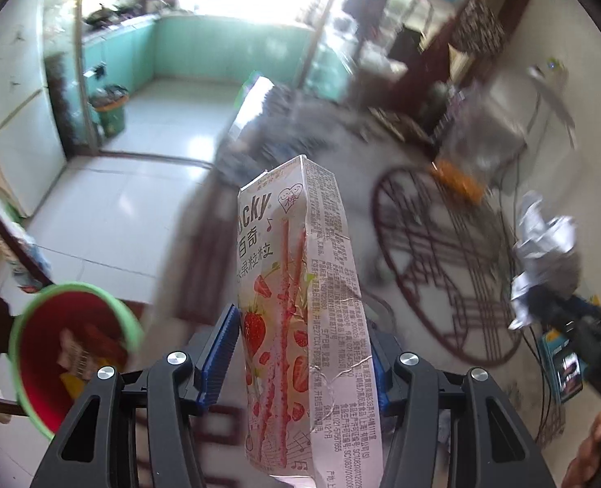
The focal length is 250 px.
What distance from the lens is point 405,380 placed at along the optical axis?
0.068 metres

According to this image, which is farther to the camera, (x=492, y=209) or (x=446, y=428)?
(x=492, y=209)

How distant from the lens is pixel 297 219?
0.102m

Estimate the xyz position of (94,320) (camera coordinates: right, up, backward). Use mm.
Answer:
(-347, -129, -304)

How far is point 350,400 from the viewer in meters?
0.067

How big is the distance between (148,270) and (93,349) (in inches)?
27.42

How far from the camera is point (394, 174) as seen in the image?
0.448m

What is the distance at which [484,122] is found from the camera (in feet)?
1.382

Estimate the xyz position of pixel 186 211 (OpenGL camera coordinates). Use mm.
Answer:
(-138, 40, -281)

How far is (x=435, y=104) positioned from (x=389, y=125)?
0.727 metres

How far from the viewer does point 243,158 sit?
1.137 ft

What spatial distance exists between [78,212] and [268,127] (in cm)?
123.5

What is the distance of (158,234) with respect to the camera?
40.43 inches

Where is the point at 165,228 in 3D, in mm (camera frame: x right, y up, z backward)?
(-628, 73, -1055)

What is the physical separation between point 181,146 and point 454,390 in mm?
1702

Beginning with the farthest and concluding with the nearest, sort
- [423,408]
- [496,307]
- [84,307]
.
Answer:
1. [496,307]
2. [84,307]
3. [423,408]

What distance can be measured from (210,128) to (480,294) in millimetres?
1804

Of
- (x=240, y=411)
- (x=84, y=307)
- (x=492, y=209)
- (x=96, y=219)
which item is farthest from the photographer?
(x=96, y=219)

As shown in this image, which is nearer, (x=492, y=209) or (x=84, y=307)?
(x=84, y=307)

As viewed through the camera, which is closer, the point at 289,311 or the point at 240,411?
the point at 289,311

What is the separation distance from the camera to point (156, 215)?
107.6 cm

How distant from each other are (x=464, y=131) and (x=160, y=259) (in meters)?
1.161

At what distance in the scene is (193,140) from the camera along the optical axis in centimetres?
145.6
